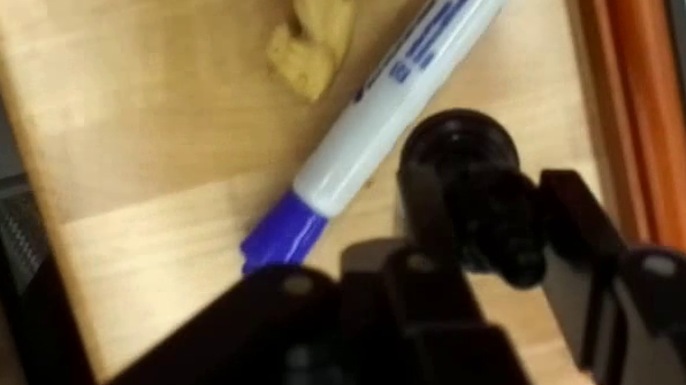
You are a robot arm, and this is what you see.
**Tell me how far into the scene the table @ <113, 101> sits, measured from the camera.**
Maybe 24.0 cm.

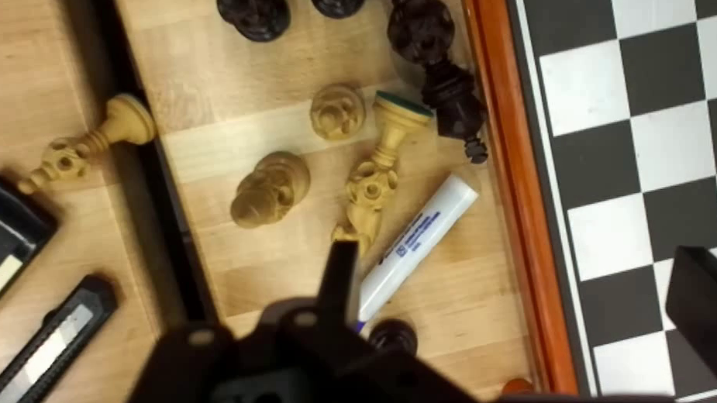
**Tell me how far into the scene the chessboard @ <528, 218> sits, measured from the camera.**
Maybe 28.3 cm.

